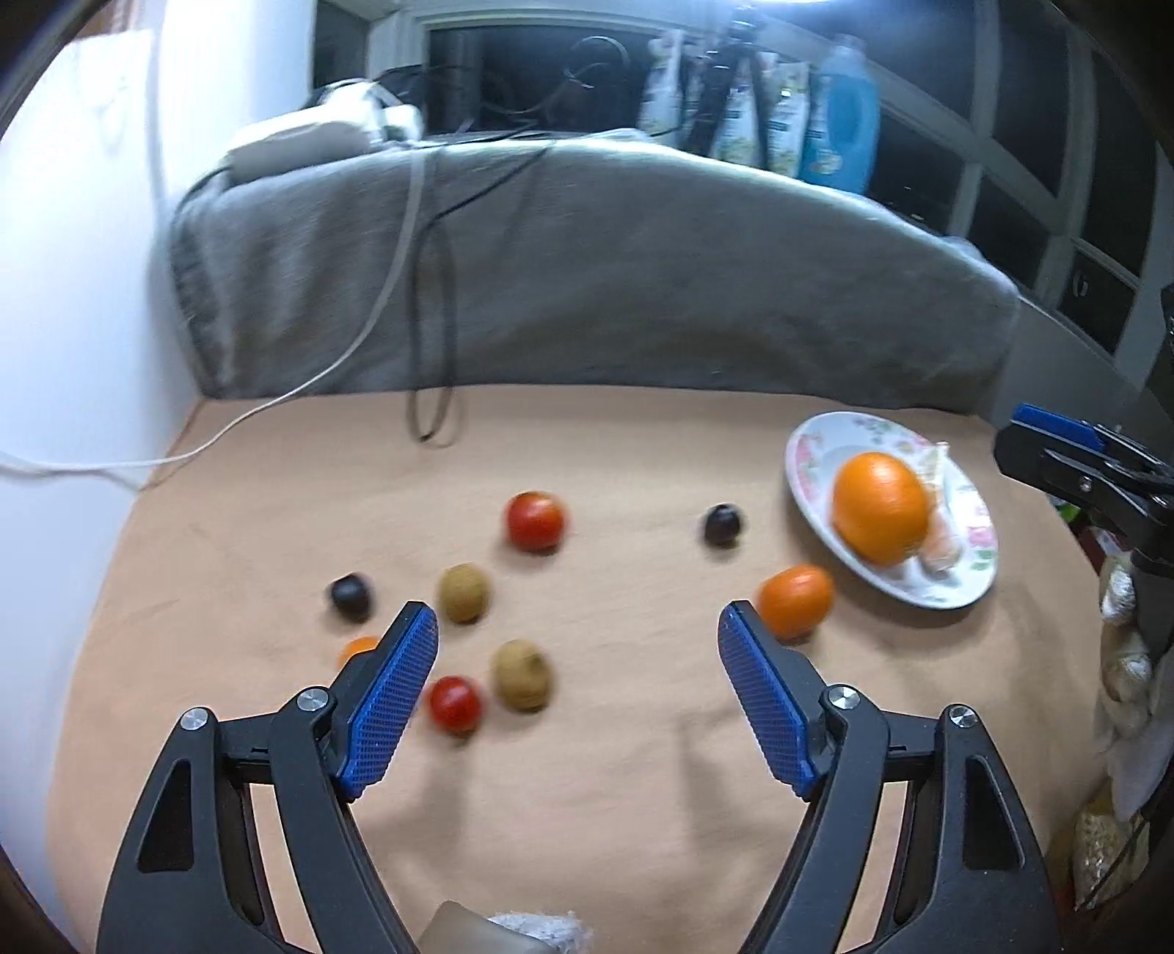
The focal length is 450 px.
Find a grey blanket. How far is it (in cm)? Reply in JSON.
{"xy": [621, 263], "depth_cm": 28.7}
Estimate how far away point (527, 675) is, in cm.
16.8
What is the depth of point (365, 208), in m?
0.235
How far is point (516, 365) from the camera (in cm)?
34.1
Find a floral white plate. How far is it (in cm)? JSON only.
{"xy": [825, 442], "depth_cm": 29.8}
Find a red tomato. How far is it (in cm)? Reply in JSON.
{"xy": [536, 518], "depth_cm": 22.8}
